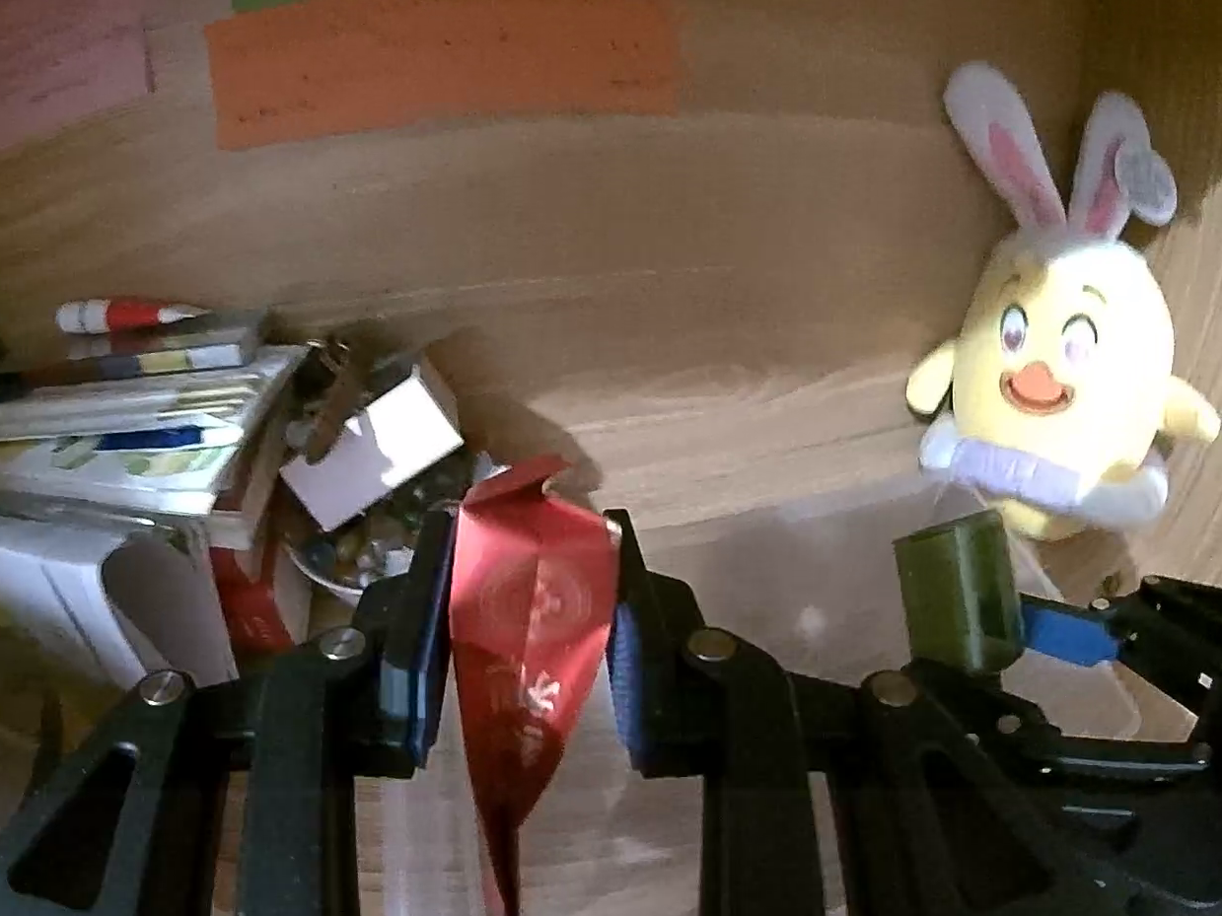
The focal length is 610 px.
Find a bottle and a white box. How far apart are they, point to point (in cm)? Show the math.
Bottle: at (958, 601), depth ≈ 14.2 cm
White box: at (371, 446), depth ≈ 23.5 cm
Difference across the image ≈ 19.8 cm
Depth difference = 23.5 − 14.2 = 9.3 cm
Distance = √(difference across the image² + depth difference²) = √(19.8² + 9.3²) = 21.9 cm
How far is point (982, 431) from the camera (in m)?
0.28
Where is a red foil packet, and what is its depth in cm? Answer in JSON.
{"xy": [530, 627], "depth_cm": 8.5}
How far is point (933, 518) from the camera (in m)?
0.30
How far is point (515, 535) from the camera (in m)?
0.09
